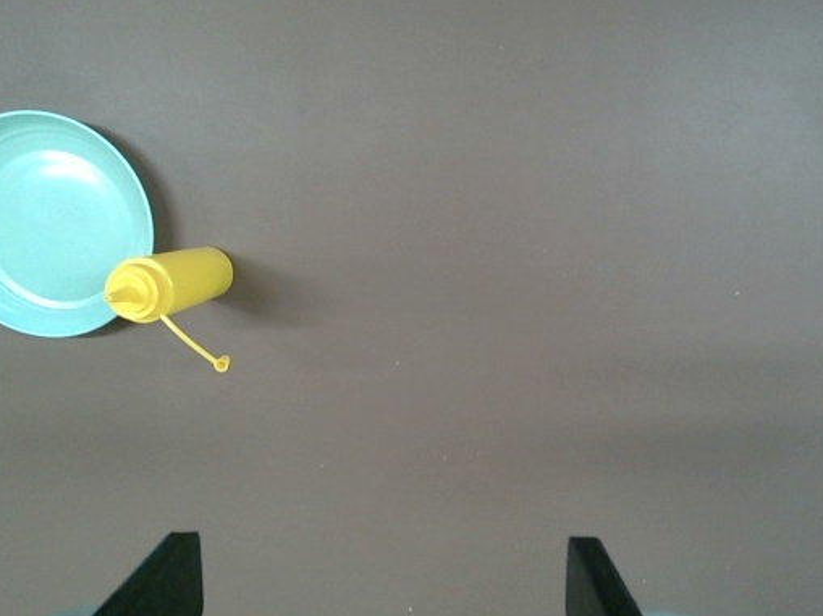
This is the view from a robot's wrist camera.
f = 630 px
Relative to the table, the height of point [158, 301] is 146mm.
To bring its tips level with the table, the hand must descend 426mm.
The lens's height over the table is 576mm.
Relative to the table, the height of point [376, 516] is 0mm.
